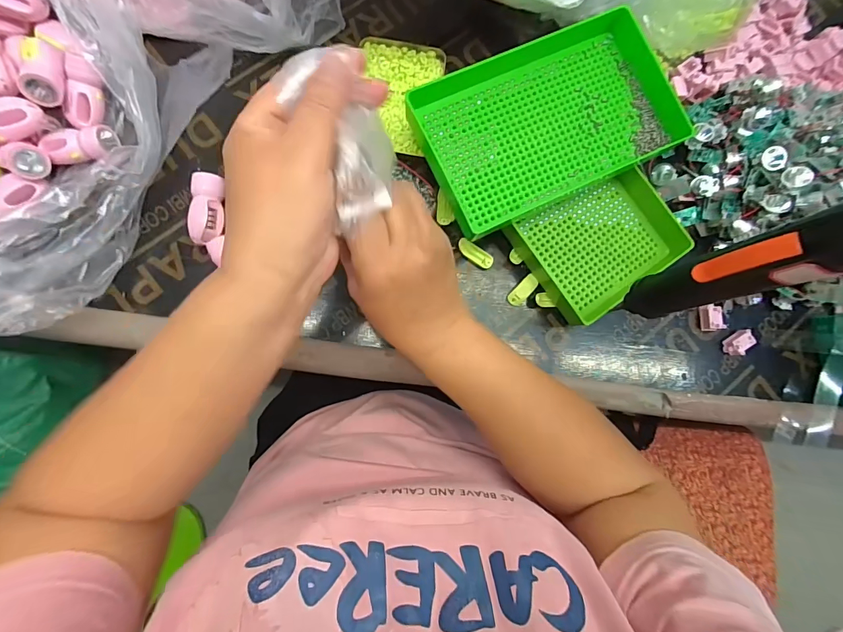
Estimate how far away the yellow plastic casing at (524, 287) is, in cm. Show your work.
Edge pixels: (536, 278), (510, 304)
Real span ≈ 3.9 cm
Span in pixels = √((536 - 510)² + (304 - 278)²) = 37 px
Focal length ≈ 390 px
Distance from the camera = focal length × real span / span in pixels = 390 × 3.9 / 37 = 41.1 cm
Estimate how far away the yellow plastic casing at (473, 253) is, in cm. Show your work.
Edge pixels: (458, 243), (492, 265)
Real span ≈ 4.3 cm
Span in pixels = √((492 - 458)² + (265 - 243)²) = 40 px
Distance from the camera = focal length × real span / span in pixels = 390 × 4.3 / 40 = 41.9 cm
